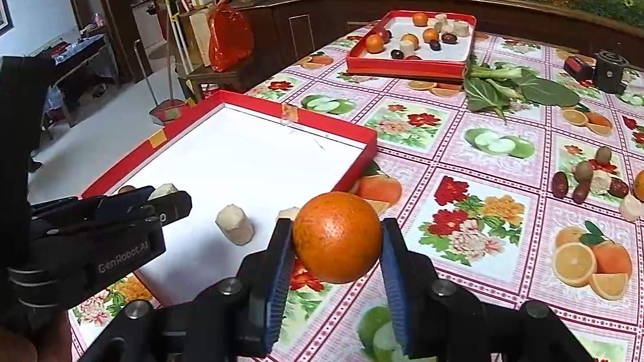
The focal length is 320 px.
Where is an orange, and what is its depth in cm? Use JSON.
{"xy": [336, 230], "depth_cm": 10.1}
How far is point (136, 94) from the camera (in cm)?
283.6
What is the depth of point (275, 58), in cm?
161.2
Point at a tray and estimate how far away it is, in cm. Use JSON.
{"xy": [445, 63], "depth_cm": 43.9}
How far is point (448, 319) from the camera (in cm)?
6.3
